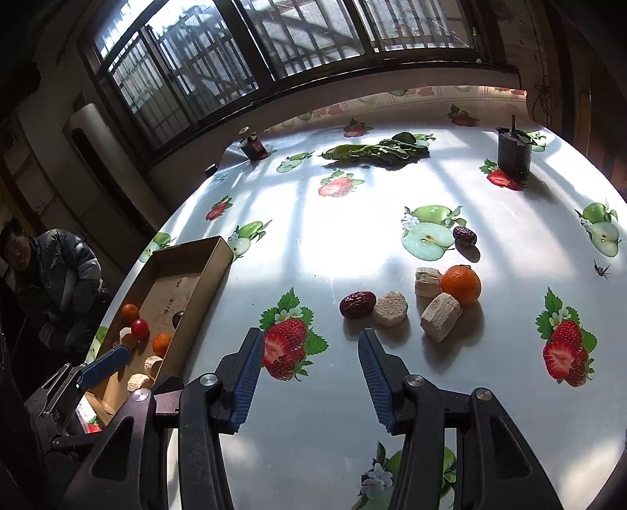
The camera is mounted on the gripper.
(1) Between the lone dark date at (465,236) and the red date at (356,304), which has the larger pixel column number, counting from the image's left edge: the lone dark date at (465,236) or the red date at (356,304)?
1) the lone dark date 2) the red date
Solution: 1
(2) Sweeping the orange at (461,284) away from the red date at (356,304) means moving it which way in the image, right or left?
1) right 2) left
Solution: 1
